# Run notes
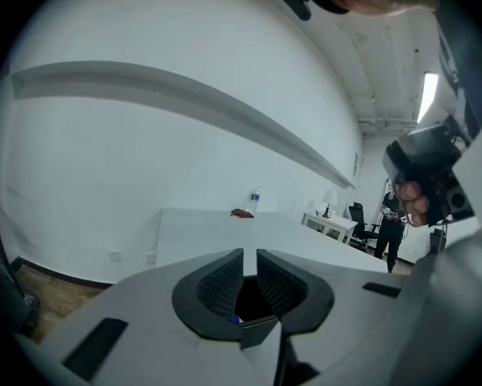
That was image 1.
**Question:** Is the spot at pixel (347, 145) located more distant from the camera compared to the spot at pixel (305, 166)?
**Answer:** Yep.

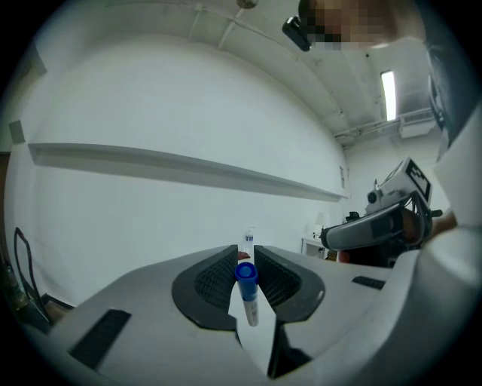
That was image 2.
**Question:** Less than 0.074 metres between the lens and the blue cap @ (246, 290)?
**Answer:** Nope.

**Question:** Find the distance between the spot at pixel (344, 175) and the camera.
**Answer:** Maybe 2.4 metres.

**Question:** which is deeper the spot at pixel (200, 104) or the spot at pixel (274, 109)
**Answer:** The farther one is the spot at pixel (274, 109).

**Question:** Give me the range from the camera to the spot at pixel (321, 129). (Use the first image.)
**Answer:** 1.0 metres from the camera.

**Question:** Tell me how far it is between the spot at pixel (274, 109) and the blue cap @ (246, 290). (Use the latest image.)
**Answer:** I'd say 1.4 metres.

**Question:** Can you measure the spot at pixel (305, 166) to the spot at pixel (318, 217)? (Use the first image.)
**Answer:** Estimated: 0.6 metres.

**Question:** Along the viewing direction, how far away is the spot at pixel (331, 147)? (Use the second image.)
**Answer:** The spot at pixel (331, 147) sits about 2.0 metres away.

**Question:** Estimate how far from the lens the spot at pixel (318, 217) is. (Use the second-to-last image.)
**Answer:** 1.2 metres or so.

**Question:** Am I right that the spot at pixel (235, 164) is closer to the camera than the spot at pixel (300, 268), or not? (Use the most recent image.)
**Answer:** Nope.

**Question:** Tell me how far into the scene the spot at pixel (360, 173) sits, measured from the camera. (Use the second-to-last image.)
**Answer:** Roughly 2.5 metres.

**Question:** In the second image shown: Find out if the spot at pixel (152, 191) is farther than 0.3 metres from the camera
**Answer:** Yep.

